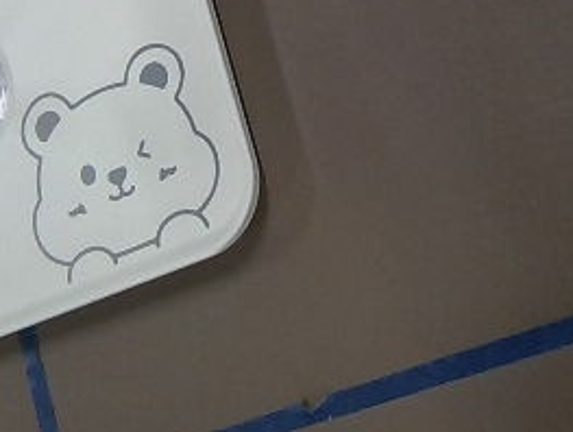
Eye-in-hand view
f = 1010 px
(1) Compute the depth of pixel (94, 134) in camera coordinates.
Solution: 0.478 metres
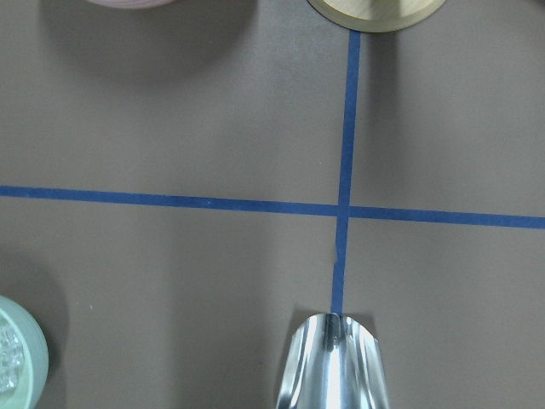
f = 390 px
(2) Compute the depth of pixel (203, 201) in camera coordinates.
Solution: 0.354 metres
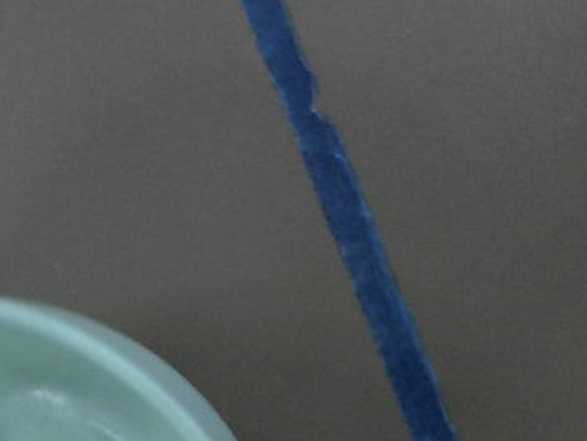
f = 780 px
(3) Compute the depth of pixel (475, 212) in camera coordinates.
Solution: 0.178 metres
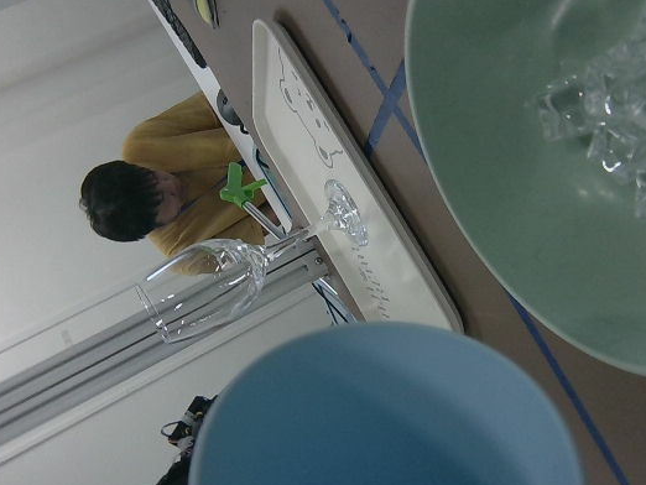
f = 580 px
(4) Compute the depth of pixel (451, 53) in camera coordinates.
Solution: 0.210 metres
